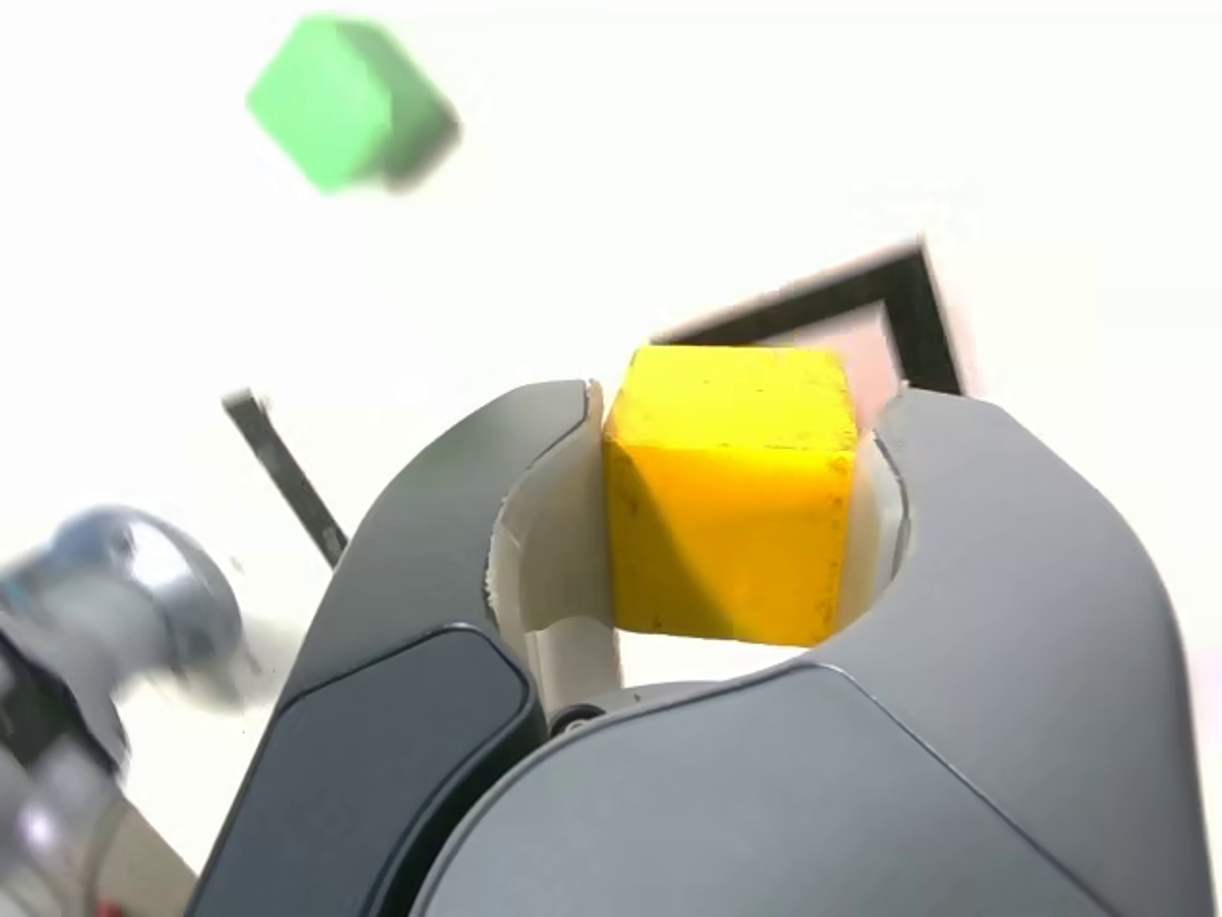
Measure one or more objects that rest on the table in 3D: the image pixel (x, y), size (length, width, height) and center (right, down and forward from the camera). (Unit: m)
1. green cube: [340, 98], [0.041, 0.037, 0.041], [-0.077, -0.110, 0.232] m

